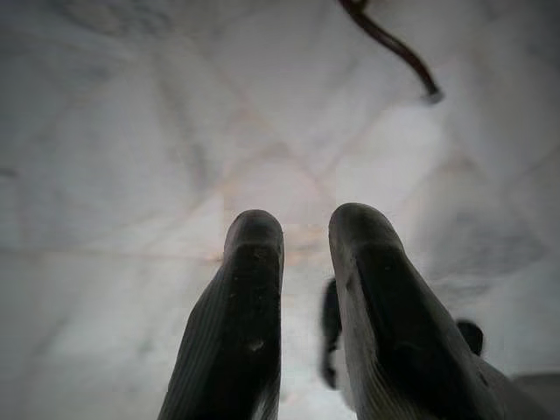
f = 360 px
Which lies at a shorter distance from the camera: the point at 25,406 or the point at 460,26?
the point at 25,406
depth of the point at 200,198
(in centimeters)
65 cm
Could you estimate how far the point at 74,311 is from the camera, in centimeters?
62 cm
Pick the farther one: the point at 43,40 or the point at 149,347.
the point at 43,40
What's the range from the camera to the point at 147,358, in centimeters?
61 cm
